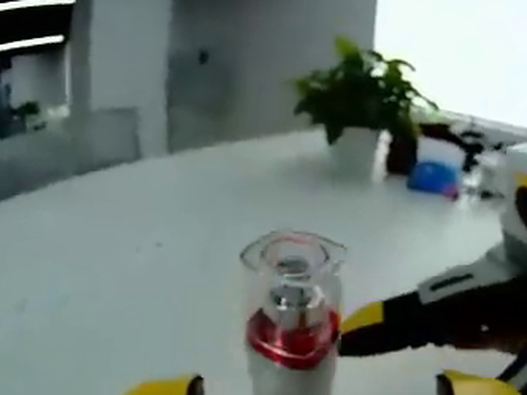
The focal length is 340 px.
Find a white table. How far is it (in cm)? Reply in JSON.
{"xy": [56, 305], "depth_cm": 32.1}
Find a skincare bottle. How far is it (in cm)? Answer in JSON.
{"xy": [289, 360], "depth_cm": 14.1}
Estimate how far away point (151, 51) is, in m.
2.14
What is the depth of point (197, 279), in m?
0.41
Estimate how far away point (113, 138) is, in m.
1.53
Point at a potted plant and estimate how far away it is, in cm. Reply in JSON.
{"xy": [357, 107], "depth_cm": 80.7}
